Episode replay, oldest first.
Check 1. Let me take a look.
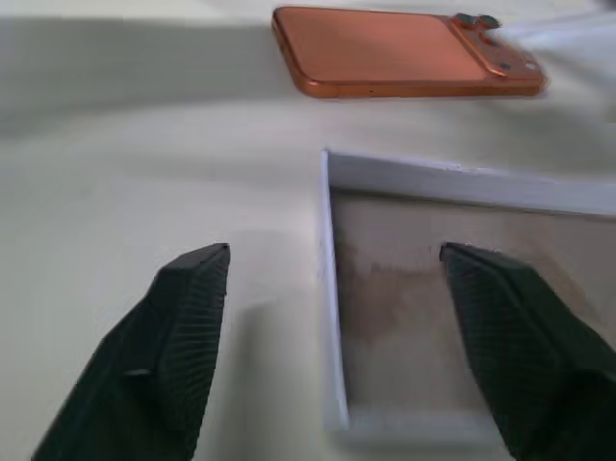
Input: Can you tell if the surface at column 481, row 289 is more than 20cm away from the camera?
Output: No
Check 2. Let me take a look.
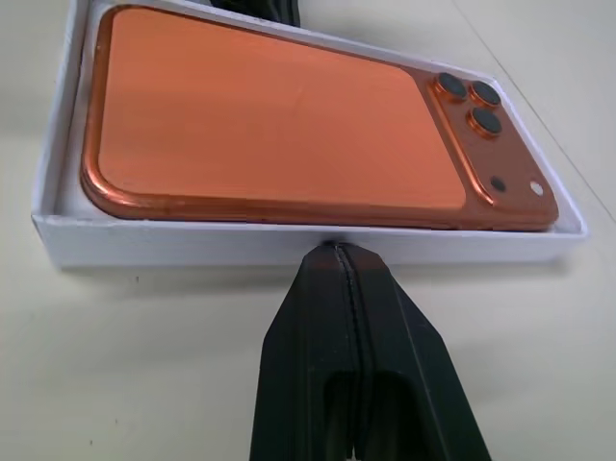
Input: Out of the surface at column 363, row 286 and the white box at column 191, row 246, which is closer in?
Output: The surface at column 363, row 286
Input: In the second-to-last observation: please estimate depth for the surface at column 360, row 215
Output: 14.7cm
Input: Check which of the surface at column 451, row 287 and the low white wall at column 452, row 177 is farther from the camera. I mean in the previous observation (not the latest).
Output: The low white wall at column 452, row 177
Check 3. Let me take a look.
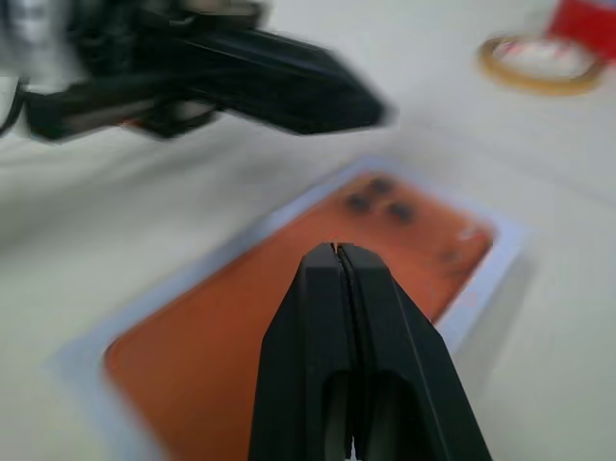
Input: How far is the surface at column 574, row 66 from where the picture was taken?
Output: 34.6cm
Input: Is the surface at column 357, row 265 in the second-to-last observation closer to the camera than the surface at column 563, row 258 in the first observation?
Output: Yes
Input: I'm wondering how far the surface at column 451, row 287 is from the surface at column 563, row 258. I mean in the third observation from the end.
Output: 8.8cm
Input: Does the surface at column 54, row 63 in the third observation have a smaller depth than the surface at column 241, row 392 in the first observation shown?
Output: No
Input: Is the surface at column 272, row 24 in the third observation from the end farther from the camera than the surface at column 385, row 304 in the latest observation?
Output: Yes
